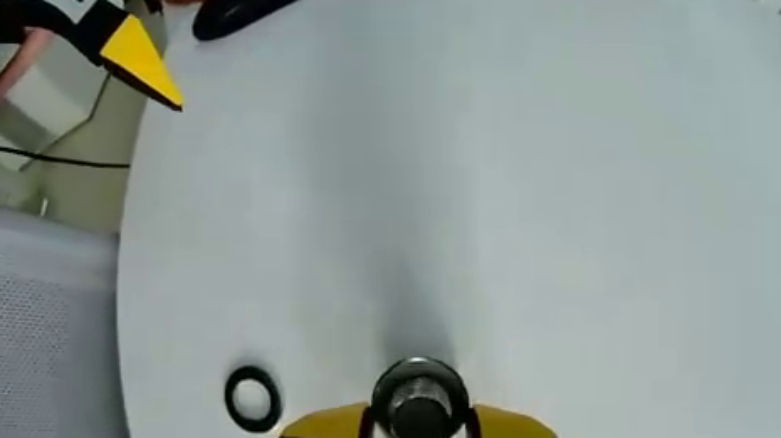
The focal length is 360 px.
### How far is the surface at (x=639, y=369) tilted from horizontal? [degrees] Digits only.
0

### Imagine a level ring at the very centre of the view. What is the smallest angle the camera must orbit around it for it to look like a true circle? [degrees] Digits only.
22

